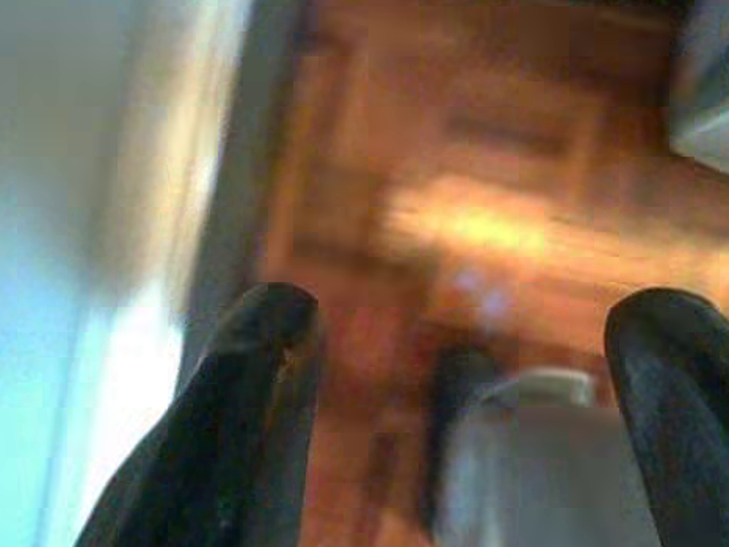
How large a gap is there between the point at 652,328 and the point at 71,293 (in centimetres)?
42.9

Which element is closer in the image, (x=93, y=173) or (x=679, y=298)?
(x=679, y=298)

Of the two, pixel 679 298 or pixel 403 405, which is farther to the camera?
pixel 403 405

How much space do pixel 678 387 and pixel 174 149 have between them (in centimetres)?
49.7

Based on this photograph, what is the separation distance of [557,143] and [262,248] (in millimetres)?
307

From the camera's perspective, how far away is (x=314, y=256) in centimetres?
63.7

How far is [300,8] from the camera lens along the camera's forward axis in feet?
1.935

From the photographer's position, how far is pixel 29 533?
439 millimetres

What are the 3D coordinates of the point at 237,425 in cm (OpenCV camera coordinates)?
(-1.3, 1.6, 6.7)

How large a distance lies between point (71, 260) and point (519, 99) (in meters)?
0.413

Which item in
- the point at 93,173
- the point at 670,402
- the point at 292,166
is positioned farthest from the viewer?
the point at 292,166

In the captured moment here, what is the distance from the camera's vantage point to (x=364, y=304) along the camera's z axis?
0.630m

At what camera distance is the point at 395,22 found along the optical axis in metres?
0.615

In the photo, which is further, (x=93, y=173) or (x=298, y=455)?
(x=93, y=173)

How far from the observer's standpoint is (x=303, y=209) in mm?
637

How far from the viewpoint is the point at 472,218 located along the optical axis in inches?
24.18

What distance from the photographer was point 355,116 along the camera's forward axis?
62.7cm

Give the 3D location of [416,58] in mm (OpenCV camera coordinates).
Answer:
(50, -207, 610)

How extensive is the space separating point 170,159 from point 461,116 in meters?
0.271

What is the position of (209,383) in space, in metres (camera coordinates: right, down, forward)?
(-0.017, 0.012, 0.073)

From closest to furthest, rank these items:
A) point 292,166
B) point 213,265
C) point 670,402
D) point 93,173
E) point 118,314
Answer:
point 670,402 < point 93,173 < point 118,314 < point 213,265 < point 292,166

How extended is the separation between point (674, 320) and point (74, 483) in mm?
502

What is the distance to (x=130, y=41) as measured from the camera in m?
0.453
